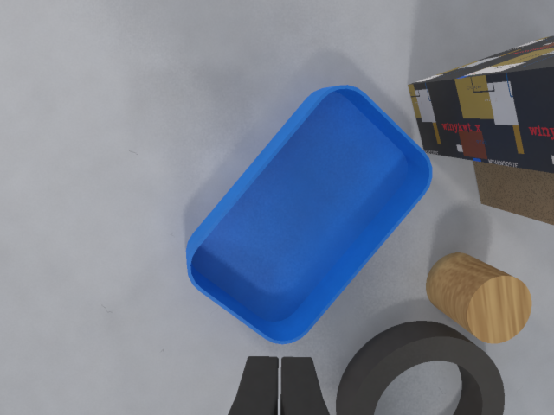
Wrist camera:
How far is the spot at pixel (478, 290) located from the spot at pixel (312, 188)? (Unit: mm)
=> 109 mm
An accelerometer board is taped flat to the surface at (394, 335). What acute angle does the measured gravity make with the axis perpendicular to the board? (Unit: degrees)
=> 90°
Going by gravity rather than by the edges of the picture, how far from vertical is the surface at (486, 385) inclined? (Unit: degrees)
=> 90°
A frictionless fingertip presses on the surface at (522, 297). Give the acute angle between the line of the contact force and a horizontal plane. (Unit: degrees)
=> 90°
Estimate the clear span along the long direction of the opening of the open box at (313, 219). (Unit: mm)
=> 134 mm
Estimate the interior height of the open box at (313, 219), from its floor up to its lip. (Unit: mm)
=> 27 mm
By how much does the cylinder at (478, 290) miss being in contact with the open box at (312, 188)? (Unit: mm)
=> 53 mm
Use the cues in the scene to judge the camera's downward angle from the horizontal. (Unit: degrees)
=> 74°
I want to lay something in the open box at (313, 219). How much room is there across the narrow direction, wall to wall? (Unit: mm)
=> 78 mm
